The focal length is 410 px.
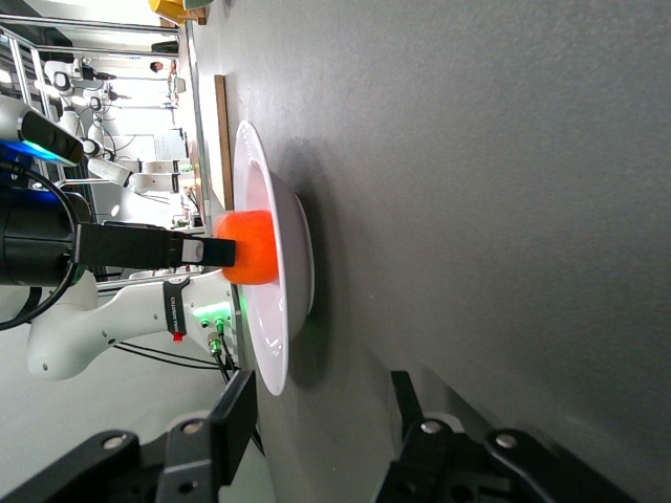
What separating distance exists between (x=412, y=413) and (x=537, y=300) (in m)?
0.050

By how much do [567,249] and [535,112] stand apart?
0.115 ft

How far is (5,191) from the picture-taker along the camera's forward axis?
302 mm

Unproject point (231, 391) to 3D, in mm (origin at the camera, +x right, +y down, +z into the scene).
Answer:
(-37, 48, 139)

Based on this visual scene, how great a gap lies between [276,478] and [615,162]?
25.93 inches

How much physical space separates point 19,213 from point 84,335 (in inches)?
23.17

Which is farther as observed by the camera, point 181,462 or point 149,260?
point 149,260

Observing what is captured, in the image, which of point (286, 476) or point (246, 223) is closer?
point (246, 223)

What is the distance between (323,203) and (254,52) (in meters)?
0.254

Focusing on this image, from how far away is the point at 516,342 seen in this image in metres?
0.115

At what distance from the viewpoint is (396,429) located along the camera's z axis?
5.14 inches

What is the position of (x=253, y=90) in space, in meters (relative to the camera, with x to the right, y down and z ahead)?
(-0.096, -0.182, 0.453)

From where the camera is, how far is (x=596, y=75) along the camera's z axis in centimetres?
8.5

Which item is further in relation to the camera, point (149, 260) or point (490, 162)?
point (149, 260)

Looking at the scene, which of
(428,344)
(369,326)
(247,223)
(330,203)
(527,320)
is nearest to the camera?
(527,320)

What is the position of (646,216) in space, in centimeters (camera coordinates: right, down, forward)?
(6.0, -0.7, 7.9)

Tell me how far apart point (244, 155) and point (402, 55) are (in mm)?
221

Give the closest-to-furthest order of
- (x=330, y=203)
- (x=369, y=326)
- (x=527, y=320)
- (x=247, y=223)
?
(x=527, y=320), (x=369, y=326), (x=330, y=203), (x=247, y=223)

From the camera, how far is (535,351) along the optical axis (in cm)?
10.9

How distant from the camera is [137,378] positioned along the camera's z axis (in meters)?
0.952

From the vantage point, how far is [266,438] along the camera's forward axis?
0.671 meters

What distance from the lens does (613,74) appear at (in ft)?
0.268

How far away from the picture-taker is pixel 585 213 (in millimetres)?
91
